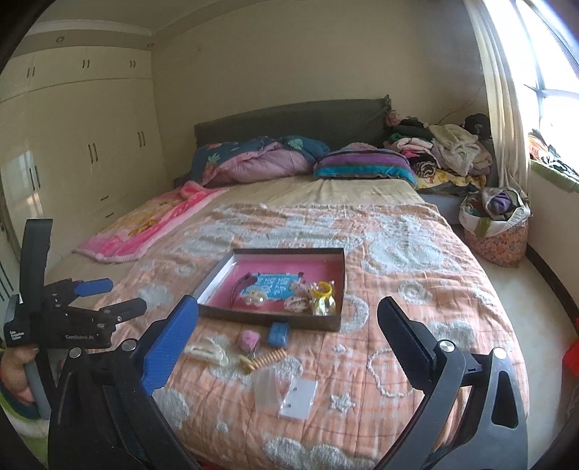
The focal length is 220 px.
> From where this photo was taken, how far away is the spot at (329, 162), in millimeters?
1319 millimeters
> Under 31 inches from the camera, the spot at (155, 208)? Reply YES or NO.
NO
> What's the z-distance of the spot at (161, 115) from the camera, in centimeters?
239.5 centimeters
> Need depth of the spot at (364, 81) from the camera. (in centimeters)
178.7 centimeters
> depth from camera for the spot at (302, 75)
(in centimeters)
192.5 centimeters
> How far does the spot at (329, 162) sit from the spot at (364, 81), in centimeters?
134.5 centimeters
